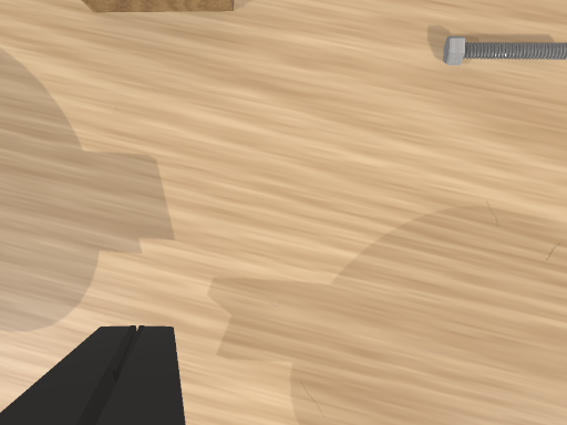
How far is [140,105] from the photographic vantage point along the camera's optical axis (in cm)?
15.1

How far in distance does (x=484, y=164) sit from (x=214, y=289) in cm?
9.4

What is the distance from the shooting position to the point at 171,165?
0.150 meters

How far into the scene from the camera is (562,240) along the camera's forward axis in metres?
0.139

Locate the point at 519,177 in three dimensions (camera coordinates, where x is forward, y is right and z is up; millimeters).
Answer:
(141, 73, 11)

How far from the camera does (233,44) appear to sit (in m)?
0.149

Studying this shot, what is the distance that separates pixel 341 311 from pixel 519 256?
0.057 meters

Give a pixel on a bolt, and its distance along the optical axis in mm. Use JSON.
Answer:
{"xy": [501, 50], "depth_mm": 137}

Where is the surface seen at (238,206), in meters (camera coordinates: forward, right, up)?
(0.147, -0.014, 0.002)

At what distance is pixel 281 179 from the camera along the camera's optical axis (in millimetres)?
147

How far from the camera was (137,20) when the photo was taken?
0.499ft

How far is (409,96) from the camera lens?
0.473 ft

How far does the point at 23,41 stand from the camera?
0.155 metres

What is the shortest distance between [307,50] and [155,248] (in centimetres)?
8.1

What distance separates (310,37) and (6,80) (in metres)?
0.104
